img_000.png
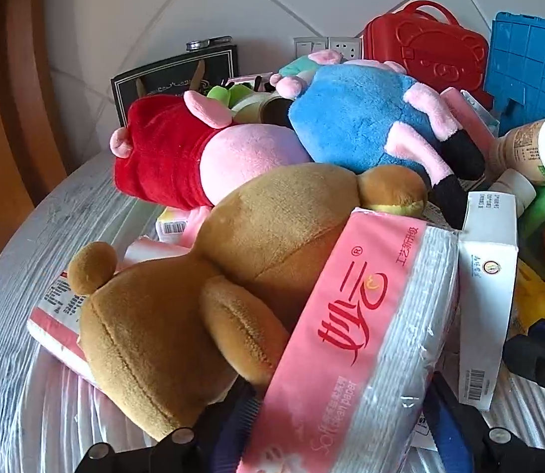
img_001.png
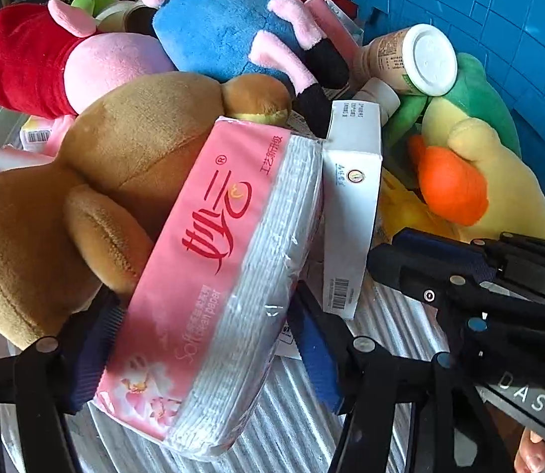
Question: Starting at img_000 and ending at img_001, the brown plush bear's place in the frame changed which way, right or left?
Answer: left

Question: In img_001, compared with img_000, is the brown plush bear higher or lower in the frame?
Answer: higher

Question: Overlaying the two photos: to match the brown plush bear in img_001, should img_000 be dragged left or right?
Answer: left

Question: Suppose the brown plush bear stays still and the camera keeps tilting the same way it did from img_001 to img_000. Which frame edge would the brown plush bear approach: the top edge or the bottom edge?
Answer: the bottom edge

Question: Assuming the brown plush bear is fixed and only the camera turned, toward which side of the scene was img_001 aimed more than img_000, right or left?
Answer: right

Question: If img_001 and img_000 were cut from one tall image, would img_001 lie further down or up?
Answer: down

